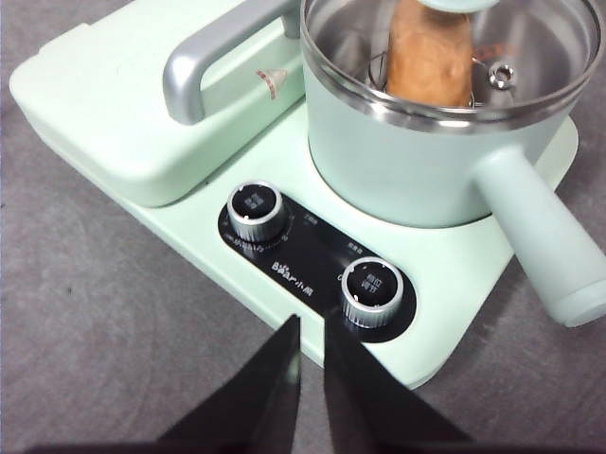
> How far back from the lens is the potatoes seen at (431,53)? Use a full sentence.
Looking through the camera, the potatoes seen at (431,53) are about 235 millimetres away.
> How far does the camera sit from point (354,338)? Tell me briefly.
Point (354,338) sits 104 millimetres from the camera.
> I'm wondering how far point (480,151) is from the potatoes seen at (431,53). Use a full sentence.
Measured in 3D, the distance from the potatoes seen at (431,53) to point (480,151) is 67 millimetres.
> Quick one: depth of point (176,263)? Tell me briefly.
Point (176,263) lies at roughly 319 millimetres from the camera.
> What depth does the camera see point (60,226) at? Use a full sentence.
The distance from the camera to point (60,226) comes out to 341 millimetres.
